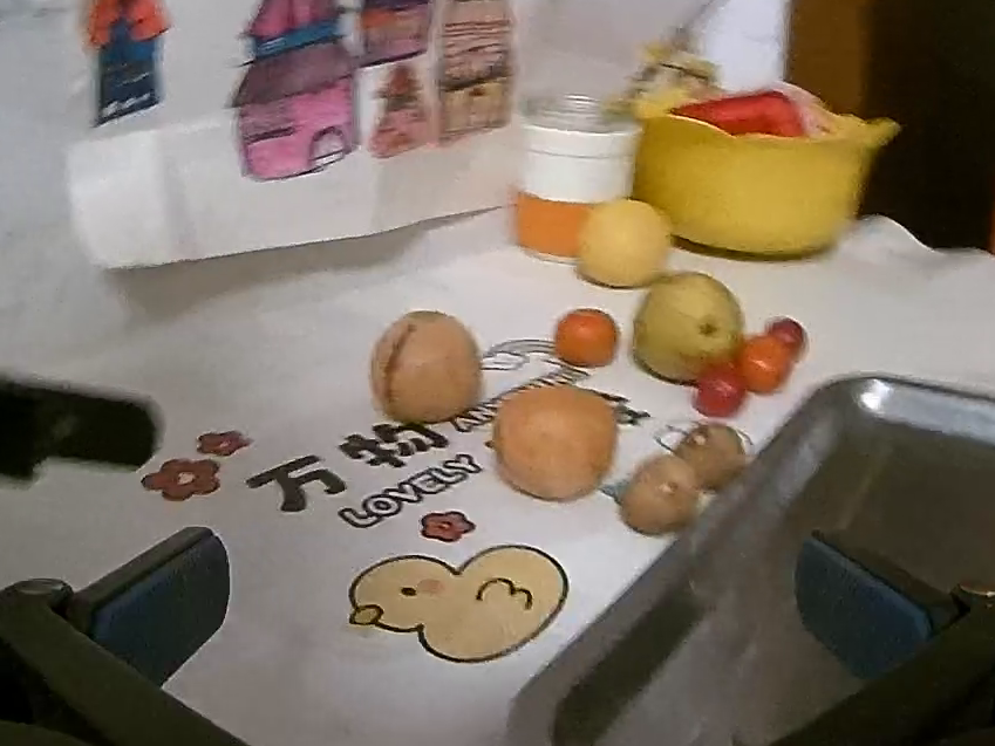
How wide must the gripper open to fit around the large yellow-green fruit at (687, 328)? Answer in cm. Around 5.0 cm across.
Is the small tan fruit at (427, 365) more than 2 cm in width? Yes
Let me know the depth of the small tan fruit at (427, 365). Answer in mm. The depth is 368 mm.
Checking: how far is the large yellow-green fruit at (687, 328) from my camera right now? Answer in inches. Close to 15.8 in.
